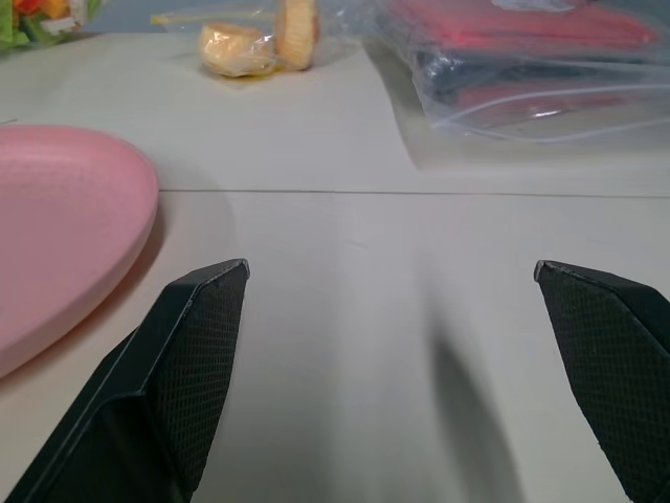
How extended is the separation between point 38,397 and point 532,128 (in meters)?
0.284

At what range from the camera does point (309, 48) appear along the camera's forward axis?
39.1 cm

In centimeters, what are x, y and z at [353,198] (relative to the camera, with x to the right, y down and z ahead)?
(1.3, -2.9, 22.9)

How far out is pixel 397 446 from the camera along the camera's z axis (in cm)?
12.1

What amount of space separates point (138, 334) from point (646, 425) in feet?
0.269

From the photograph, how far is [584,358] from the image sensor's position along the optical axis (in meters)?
0.081

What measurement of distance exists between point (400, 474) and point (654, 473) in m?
0.067

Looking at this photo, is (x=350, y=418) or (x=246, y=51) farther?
(x=246, y=51)

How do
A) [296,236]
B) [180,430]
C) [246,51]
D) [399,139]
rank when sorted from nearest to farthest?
[180,430] < [296,236] < [399,139] < [246,51]

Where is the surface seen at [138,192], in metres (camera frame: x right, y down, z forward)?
(-0.096, -0.030, 0.206)

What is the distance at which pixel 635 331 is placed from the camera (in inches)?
2.61

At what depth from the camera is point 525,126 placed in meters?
0.255

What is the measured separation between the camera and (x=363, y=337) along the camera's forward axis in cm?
15.2

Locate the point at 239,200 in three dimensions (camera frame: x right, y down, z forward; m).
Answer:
(-0.049, -0.028, 0.223)

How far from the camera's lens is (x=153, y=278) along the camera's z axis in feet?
0.563

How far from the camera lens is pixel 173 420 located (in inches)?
2.45

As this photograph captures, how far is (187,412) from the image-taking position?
6.6cm

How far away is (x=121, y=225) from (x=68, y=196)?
47 millimetres

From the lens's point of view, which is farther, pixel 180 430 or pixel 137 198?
pixel 137 198

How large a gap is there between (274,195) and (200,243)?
55 mm

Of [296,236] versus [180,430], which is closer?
[180,430]

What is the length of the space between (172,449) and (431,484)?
8.1 centimetres

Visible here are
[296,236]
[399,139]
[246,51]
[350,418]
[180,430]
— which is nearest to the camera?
[180,430]
